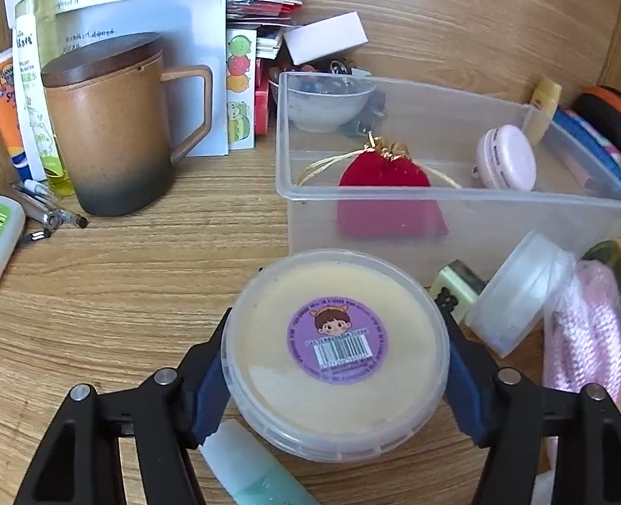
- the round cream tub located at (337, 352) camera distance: 86 mm
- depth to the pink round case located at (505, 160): 210 mm
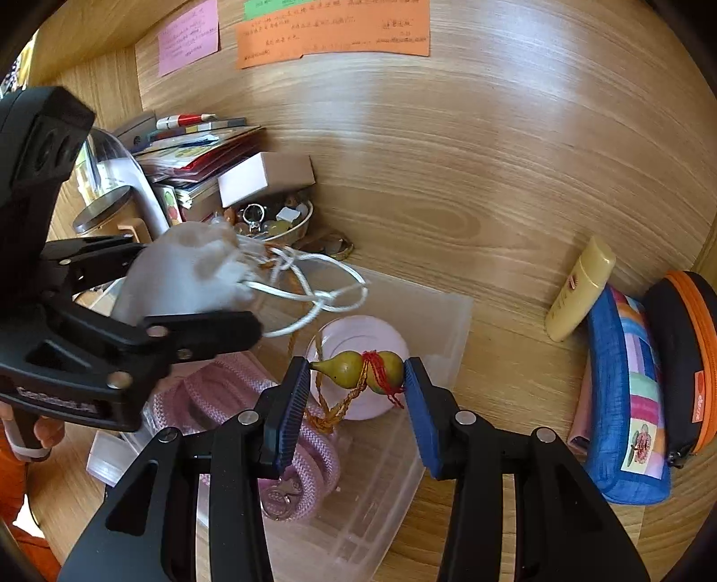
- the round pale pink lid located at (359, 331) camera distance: 151 mm
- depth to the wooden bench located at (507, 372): 197 mm
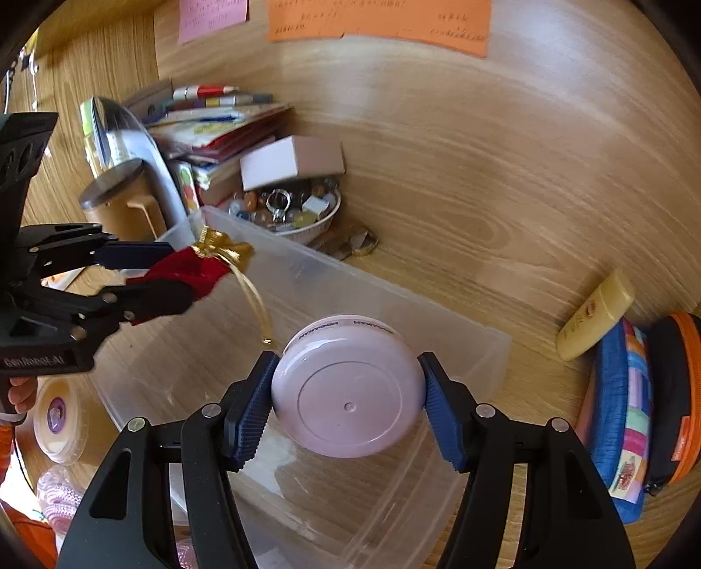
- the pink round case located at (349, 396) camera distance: 93 mm
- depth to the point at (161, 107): 251 mm
